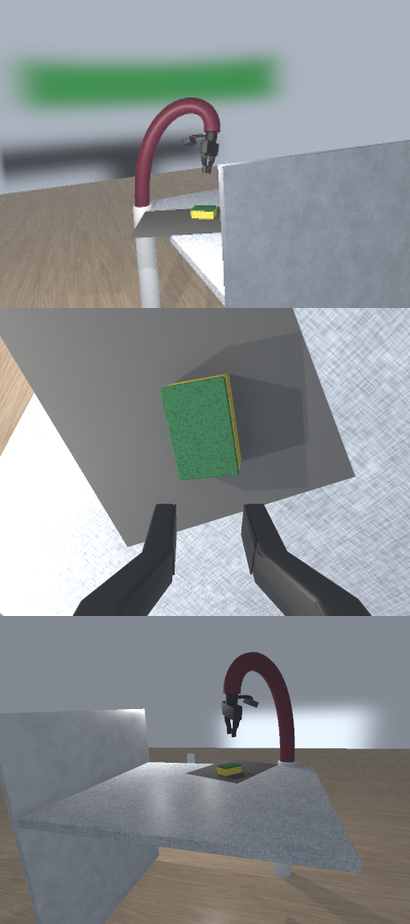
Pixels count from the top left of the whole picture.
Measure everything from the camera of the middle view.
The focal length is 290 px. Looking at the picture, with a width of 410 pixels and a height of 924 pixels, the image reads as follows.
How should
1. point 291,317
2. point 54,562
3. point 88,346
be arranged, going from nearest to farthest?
point 291,317, point 88,346, point 54,562

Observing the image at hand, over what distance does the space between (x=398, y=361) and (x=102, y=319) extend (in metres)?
0.285

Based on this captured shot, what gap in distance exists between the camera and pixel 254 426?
0.300 meters

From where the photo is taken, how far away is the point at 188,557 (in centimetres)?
37.9

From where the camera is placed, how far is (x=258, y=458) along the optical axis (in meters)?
0.312

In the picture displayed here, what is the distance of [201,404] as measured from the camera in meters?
0.263

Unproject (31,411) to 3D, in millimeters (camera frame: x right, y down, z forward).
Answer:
(-215, -63, 345)

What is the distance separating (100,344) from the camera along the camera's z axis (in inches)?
11.77

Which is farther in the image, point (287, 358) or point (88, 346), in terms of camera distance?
point (88, 346)

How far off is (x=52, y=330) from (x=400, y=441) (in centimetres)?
37.6

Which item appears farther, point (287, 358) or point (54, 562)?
point (54, 562)

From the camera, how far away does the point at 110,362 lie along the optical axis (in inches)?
11.97

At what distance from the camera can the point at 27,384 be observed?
1.038 metres

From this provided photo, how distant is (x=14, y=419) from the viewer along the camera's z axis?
3.616ft

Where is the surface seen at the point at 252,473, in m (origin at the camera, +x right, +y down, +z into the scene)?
(0.052, 0.013, 0.320)

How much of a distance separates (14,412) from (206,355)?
110.8 centimetres

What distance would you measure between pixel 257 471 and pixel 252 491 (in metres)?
0.026
